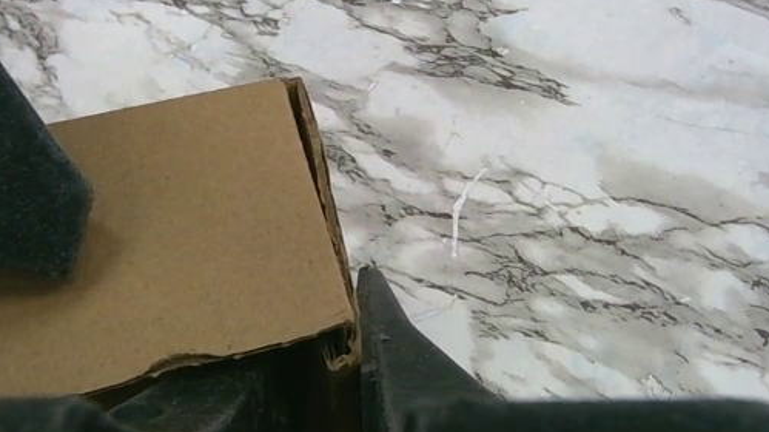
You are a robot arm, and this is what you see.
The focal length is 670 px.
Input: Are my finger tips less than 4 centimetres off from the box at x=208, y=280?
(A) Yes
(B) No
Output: (B) No
